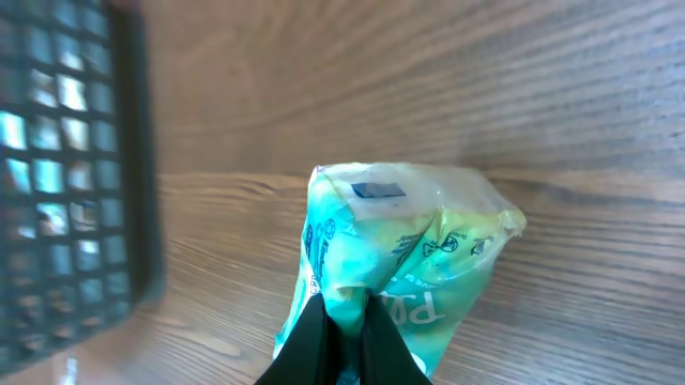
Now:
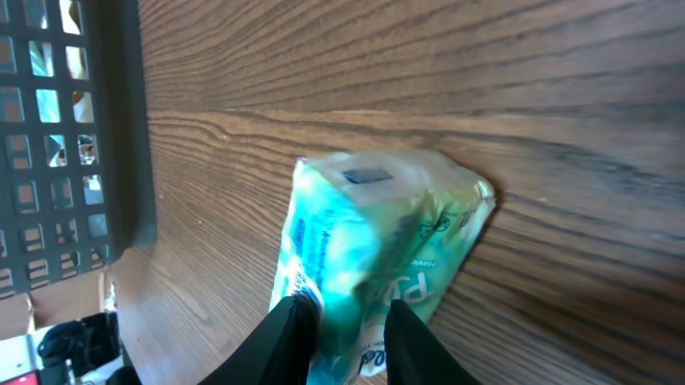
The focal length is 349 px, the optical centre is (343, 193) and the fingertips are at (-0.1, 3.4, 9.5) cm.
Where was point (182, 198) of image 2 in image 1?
[209, 248]
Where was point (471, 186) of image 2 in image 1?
[495, 214]
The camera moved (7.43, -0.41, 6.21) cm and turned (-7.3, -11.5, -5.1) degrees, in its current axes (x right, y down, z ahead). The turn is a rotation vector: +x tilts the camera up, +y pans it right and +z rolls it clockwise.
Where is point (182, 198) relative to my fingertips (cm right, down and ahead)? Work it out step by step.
Same point in image 1: (209, 248)
Lens distortion: small
Corrected for the turn = (209, 248) rotated by (7.3, 11.5, 5.1) degrees = (283, 193)
Parallax in x = 283 - 182 = 101 px
Pixels from centre = 283 - 343 = -60 px
Depth = (focal length * move right - pixels from centre * move ahead) / parallax = (349 * 7.43 - (-60) * 6.21) / 101 = (2593.07 - (-372.6)) / 101 = 2965.67 / 101 = 29.4 cm
Right of the camera = (x - centre x) * depth / focal length = (182 - 343) * 29.4 / 349 = -13.6 cm
Down from the camera = (y - centre y) * depth / focal length = (198 - 193) * 29.4 / 349 = 0.4 cm
From the fingertips = (right, down, depth) - fingertips = (-13.6, 0.4, 29.4) - (-0.1, 3.4, 9.5) = (-13.5, -3.0, 19.9) cm
Between the fingers? no
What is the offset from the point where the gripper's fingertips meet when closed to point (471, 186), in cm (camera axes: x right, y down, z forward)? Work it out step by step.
Same point in image 1: (495, 214)
Lens distortion: small
Corrected for the turn = (495, 214) rotated by (7.3, 11.5, 5.1) degrees = (586, 188)
Parallax in x = 586 - 471 = 115 px
Pixels from centre = 586 - 343 = 243 px
Depth = (focal length * move right - pixels from centre * move ahead) / parallax = (349 * 7.43 - 243 * 6.21) / 115 = (2593.07 - 1509.03) / 115 = 1084.04 / 115 = 9.4 cm
Right of the camera = (x - centre x) * depth / focal length = (471 - 343) * 9.4 / 349 = 3.4 cm
Down from the camera = (y - centre y) * depth / focal length = (186 - 193) * 9.4 / 349 = -0.2 cm
From the fingertips = (right, down, depth) - fingertips = (3.4, -0.2, 9.4) - (-0.1, 3.4, 9.5) = (3.5, -3.6, -0.1) cm
Between the fingers? no
